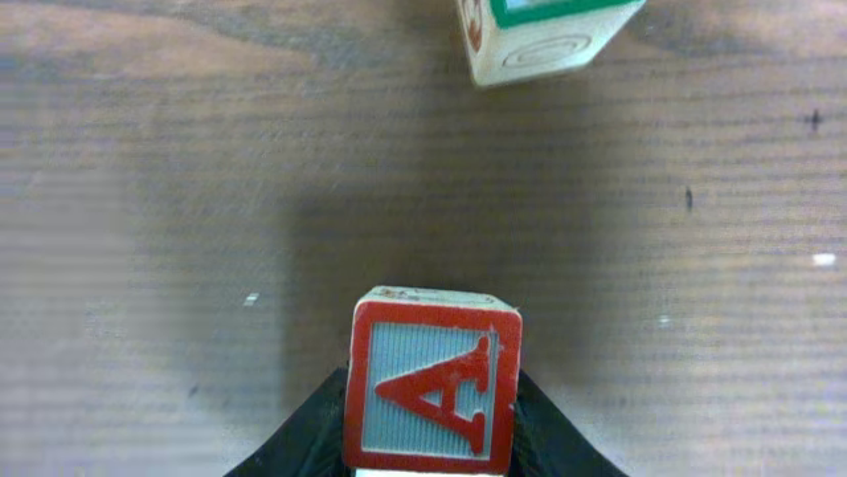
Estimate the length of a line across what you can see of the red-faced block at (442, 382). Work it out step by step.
True size ≈ 2.9 cm
Opposite edges: (350, 375), (515, 388)
Size in the image = √((515 − 350)² + (388 − 375)²) = 166 px
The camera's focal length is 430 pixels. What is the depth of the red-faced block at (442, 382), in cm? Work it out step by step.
Depth = focal length × true size ÷ size in the image = 430 × 2.9 ÷ 166 = 7.5 cm
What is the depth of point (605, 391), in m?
0.110
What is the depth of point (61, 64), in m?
0.107
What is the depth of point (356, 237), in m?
0.108
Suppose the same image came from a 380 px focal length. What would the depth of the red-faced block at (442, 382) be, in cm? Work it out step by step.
Depth = focal length × true size ÷ size in the image = 380 × 2.9 ÷ 166 = 6.6 cm
